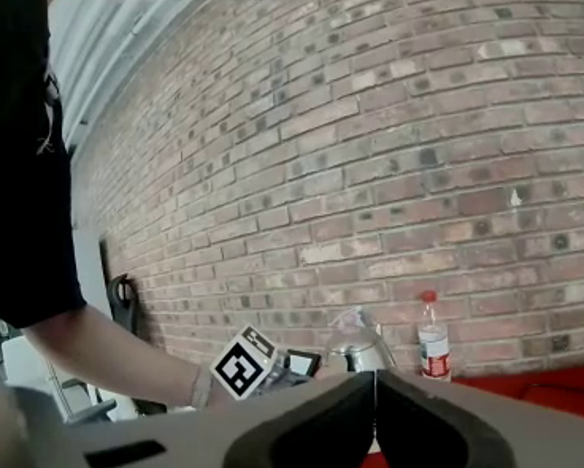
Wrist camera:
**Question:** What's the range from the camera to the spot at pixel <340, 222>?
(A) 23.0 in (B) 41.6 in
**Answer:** A

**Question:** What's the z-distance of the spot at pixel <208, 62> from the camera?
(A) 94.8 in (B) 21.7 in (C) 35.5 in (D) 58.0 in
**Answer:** C

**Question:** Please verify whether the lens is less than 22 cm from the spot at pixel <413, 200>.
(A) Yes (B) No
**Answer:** B

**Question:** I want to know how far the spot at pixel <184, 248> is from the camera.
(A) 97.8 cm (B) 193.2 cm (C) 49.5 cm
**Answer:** A

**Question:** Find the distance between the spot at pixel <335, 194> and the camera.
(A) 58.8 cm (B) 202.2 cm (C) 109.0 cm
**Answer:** A

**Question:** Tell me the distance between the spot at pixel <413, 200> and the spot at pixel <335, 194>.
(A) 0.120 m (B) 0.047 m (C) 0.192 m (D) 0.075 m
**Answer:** C

